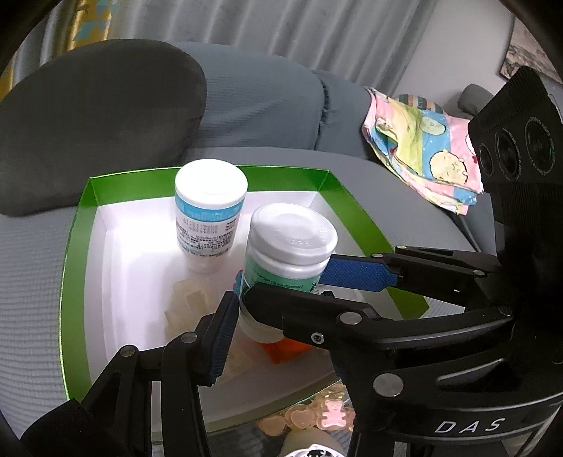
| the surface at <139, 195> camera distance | 6.8 inches |
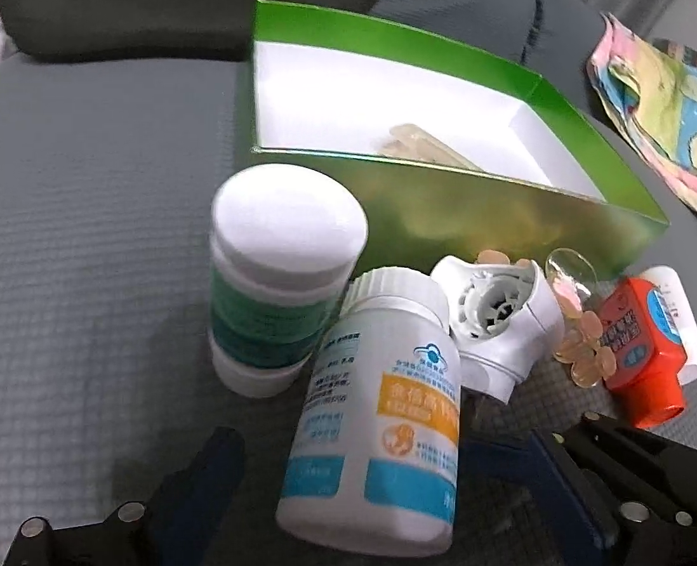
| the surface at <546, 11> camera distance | 19.3 inches |
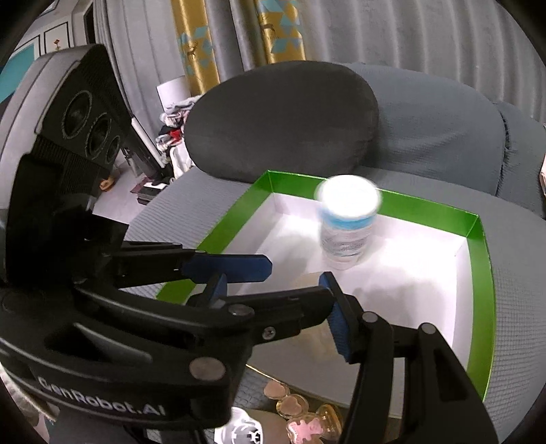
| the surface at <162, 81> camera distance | 37.7 inches |
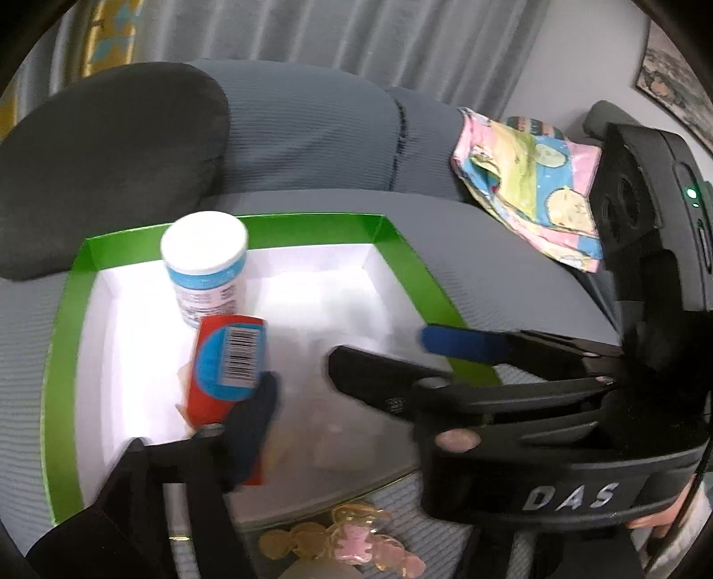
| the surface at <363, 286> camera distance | 10.9 inches |
